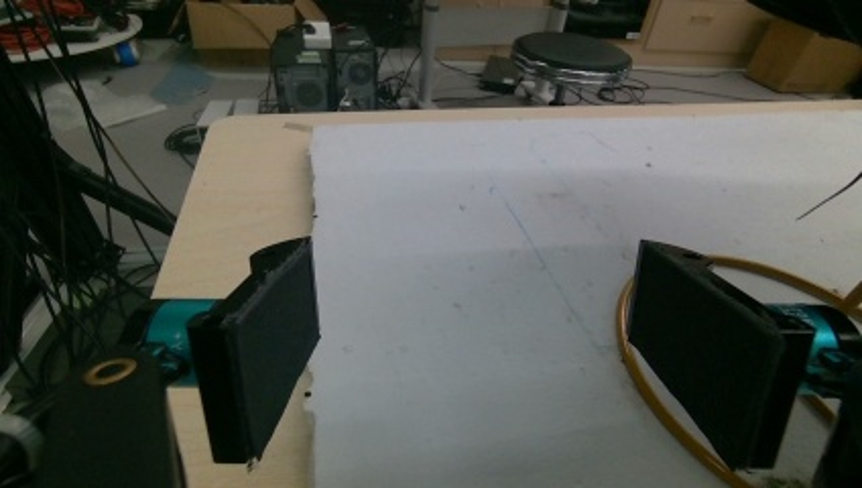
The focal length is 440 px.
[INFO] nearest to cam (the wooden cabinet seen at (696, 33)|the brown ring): The brown ring.
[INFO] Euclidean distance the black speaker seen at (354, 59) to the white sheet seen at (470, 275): 58 inches.
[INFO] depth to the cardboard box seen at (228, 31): 84 inches.
